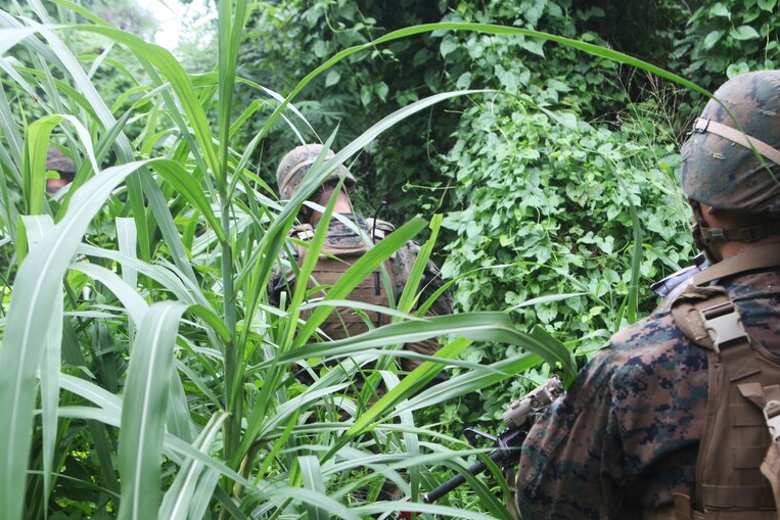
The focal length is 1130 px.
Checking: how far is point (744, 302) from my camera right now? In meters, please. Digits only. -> 1.50
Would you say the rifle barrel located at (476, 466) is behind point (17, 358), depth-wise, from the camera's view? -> yes
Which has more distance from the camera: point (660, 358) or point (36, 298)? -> point (660, 358)
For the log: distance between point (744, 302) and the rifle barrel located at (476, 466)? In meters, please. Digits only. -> 0.46
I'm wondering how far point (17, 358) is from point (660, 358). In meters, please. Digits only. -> 0.84
